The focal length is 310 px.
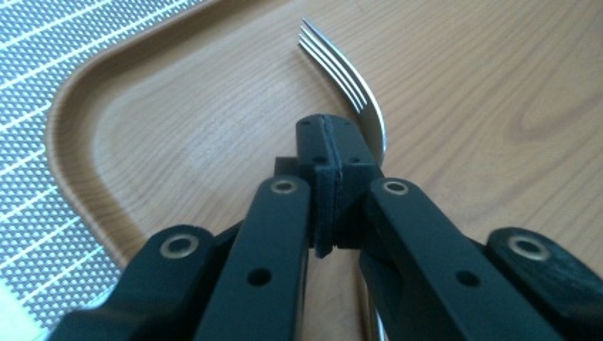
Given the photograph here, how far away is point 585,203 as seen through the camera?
0.157 meters

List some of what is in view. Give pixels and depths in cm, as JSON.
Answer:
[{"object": "fork", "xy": [347, 85], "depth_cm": 12.9}]

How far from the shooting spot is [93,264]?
10.2 cm

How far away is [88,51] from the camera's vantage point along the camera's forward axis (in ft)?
0.364

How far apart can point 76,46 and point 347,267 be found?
0.424ft

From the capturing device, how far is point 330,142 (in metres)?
0.092

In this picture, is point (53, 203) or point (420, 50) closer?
point (53, 203)

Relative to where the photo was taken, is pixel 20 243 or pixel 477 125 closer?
pixel 20 243

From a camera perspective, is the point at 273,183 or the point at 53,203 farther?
the point at 53,203

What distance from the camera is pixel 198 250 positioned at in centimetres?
6.2

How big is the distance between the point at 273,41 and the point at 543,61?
0.148 meters

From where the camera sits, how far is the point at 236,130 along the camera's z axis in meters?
0.116

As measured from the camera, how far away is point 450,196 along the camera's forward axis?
136mm

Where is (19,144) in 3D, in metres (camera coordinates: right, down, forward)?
(-0.093, -0.009, 0.102)

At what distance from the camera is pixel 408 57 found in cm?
14.2

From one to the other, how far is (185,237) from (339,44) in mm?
105

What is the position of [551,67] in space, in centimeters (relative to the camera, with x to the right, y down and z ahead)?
(13.7, -5.6, 16.6)

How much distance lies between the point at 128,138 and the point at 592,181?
0.724 feet
